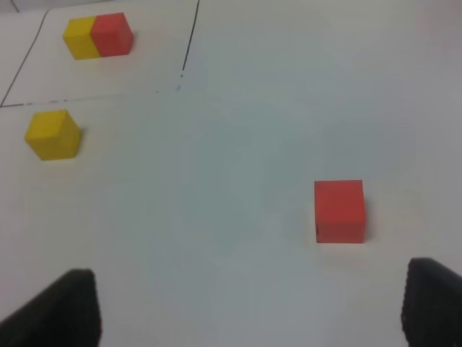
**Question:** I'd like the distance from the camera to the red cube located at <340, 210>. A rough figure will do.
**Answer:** 35 centimetres

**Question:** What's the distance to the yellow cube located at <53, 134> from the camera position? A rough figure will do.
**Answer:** 46 centimetres

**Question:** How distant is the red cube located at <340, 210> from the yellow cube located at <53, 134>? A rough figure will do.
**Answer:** 30 centimetres

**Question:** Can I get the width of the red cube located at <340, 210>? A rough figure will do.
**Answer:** 4 centimetres

